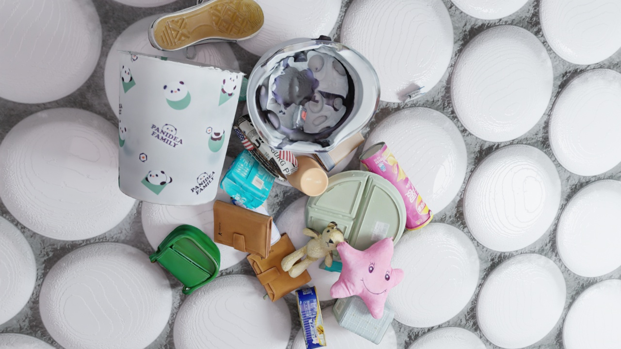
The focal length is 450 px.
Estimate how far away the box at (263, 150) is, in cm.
92.7
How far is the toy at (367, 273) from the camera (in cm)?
97.2
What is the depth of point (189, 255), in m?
0.927
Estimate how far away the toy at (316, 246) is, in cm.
98.3
